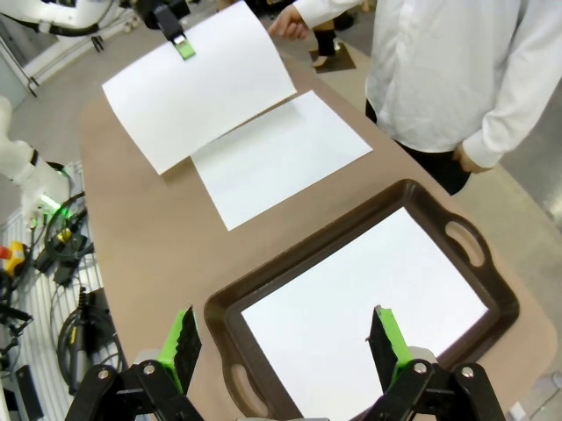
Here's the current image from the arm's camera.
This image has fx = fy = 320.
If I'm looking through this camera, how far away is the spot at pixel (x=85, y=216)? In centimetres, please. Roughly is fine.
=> 78 centimetres.
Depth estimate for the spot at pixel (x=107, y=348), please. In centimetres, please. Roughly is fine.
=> 59 centimetres.
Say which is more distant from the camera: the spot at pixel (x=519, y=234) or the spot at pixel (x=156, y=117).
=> The spot at pixel (x=519, y=234).
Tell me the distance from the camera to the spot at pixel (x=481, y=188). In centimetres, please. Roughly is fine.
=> 140 centimetres.
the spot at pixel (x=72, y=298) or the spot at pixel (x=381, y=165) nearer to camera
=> The spot at pixel (x=381, y=165).
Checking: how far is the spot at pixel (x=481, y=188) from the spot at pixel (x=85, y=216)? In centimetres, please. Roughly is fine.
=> 170 centimetres.
